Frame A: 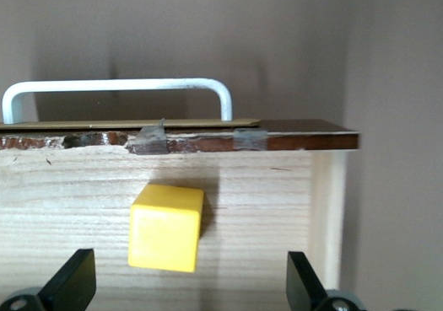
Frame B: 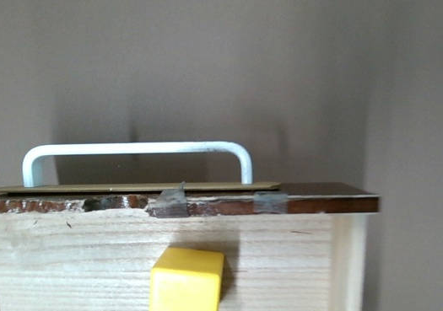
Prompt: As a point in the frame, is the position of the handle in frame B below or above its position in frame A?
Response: below

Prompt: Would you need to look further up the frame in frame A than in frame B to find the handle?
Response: yes

